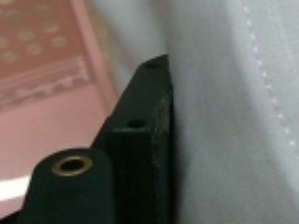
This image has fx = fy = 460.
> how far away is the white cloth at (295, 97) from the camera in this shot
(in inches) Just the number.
2.7
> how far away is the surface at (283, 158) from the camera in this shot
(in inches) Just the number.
2.7
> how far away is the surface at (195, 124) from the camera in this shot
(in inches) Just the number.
3.3
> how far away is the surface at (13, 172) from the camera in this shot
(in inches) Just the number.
11.4
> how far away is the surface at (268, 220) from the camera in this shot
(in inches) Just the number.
2.7
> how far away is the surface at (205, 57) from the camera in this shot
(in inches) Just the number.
3.1
